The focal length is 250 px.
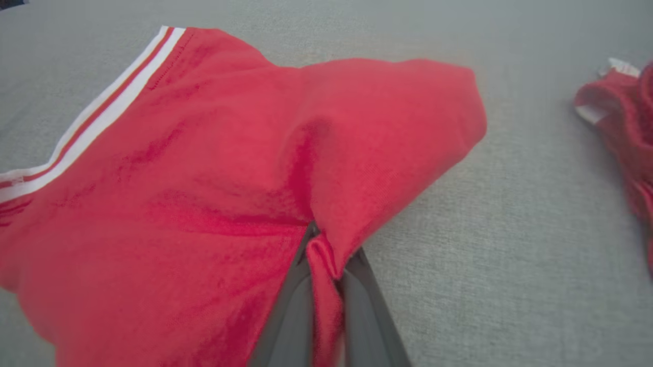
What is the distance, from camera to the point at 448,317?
0.126 metres

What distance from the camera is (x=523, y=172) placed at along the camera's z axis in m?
0.157

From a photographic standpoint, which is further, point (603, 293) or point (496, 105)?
point (496, 105)

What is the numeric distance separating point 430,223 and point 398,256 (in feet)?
0.092

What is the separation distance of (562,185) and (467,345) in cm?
11.7

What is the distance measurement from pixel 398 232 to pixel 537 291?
3.06 inches

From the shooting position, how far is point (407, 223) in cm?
14.7

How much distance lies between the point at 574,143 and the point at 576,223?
0.194ft

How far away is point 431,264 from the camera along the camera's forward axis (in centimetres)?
13.8

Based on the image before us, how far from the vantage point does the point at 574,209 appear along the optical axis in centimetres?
14.5

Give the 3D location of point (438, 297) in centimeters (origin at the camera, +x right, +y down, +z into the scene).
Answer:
(5.9, 4.9, 13.0)

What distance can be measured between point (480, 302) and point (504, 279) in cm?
1.9

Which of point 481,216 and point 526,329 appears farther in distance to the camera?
point 481,216

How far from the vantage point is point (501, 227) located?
14.3 cm

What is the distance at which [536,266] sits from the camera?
0.134 metres

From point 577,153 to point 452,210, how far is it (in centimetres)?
9.9

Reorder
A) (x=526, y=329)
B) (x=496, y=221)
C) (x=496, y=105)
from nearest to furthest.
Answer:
(x=526, y=329) < (x=496, y=221) < (x=496, y=105)

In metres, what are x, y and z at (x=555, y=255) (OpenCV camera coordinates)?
(0.128, 0.028, 0.136)

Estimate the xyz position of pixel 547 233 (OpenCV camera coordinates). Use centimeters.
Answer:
(12.7, 1.7, 14.1)

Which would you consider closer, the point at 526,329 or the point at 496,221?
the point at 526,329

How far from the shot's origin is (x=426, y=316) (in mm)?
127

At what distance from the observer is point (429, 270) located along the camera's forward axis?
136mm

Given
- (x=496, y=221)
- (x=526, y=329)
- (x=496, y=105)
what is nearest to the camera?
(x=526, y=329)
